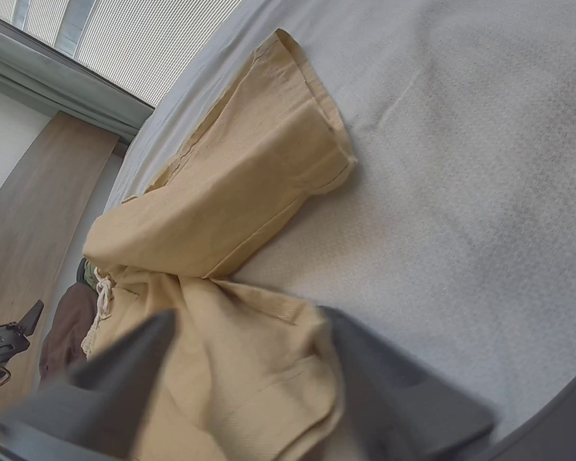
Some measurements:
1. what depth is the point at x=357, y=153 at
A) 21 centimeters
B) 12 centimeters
B) 12 centimeters
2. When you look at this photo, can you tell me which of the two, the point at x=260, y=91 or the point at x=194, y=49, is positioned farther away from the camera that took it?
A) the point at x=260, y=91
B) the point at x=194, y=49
B) the point at x=194, y=49
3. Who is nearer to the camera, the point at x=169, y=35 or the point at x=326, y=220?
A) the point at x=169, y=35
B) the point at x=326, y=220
B) the point at x=326, y=220
